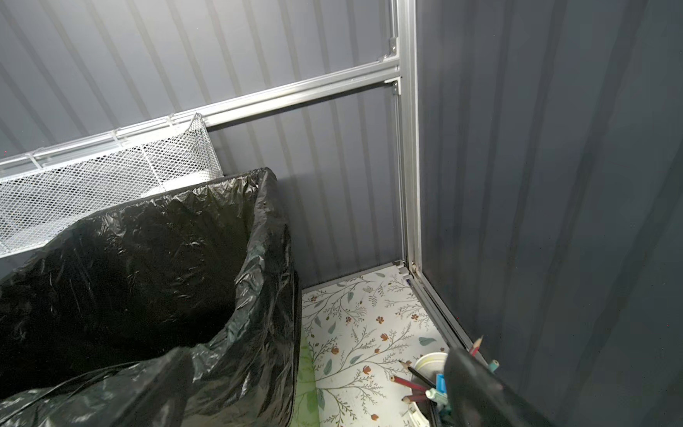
The nearer to the camera, of the spot at column 254, row 246 and the spot at column 316, row 50, is the spot at column 254, row 246.
The distance separating the spot at column 184, row 15 and the spot at column 441, row 93 is roughly 0.43 meters.
Looking through the camera, the spot at column 438, row 32 is about 0.41 meters away.
Measured from the camera, the spot at column 184, row 15 is 0.39 meters away.
The depth of the spot at column 285, row 18 is 0.43 meters.
The spot at column 175, row 328 lies at roughly 0.45 meters from the camera.
The camera is separated from the spot at column 441, row 93 by 0.44 meters.
